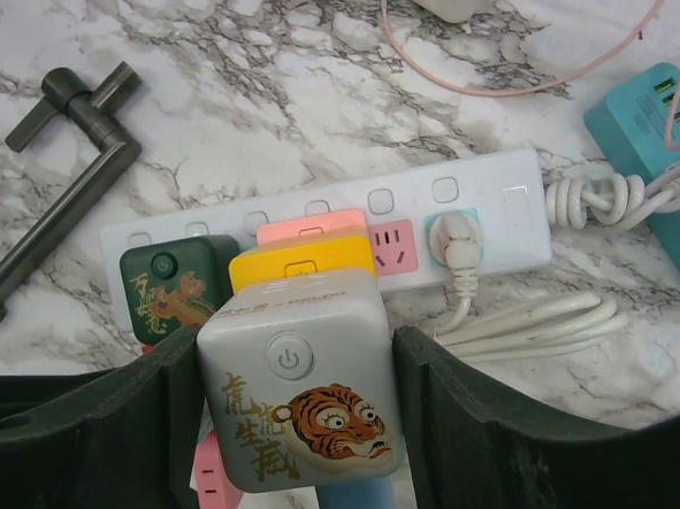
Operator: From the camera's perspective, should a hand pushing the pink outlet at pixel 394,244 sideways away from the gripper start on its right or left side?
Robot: left
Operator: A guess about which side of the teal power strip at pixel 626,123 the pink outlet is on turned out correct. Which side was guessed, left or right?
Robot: left
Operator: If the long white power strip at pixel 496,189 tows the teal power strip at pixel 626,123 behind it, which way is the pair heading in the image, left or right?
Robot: left
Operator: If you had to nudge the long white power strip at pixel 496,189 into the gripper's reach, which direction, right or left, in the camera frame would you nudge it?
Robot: left
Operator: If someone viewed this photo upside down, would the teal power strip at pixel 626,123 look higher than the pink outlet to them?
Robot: no
